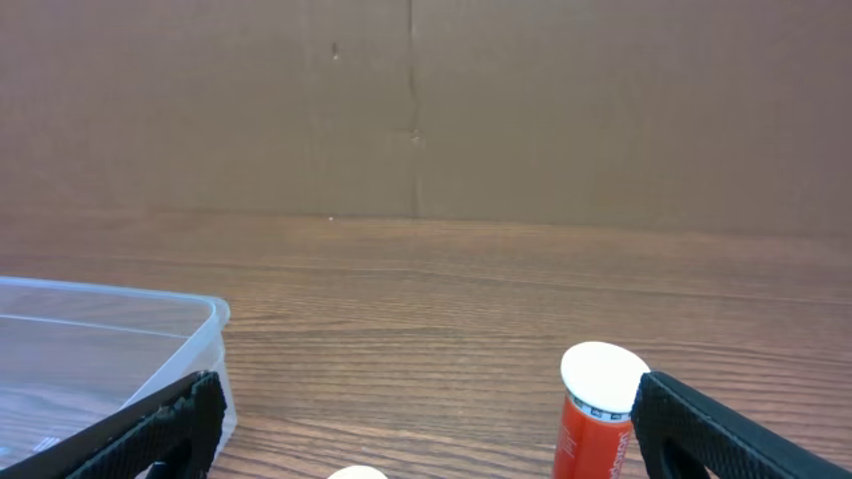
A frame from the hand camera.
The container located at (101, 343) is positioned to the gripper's left.
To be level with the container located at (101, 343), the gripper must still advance 184 mm.
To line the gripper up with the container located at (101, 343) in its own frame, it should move 241 mm left and 134 mm down.
